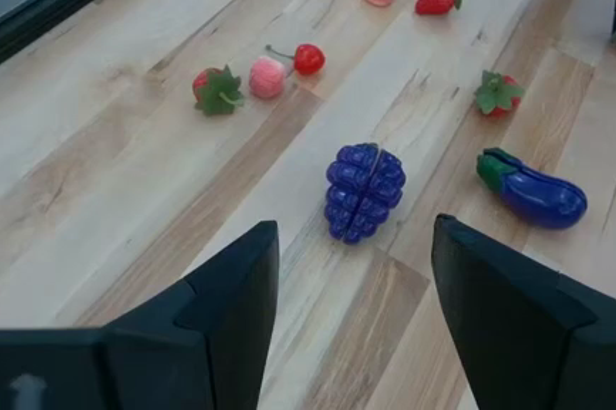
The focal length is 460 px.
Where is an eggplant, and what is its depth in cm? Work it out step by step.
Location: (534, 188)
Edge pixels: (517, 215), (537, 171)
Span in the image = sqrt((537 - 517)^2 + (215 - 171)^2) = 48 px
Actual span: about 3.2 cm
Distance from the camera = focal length * actual span / span in the image = 460 * 3.2 / 48 = 30.7 cm
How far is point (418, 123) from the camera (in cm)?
36.0
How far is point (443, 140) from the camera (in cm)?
35.3
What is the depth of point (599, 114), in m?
0.380
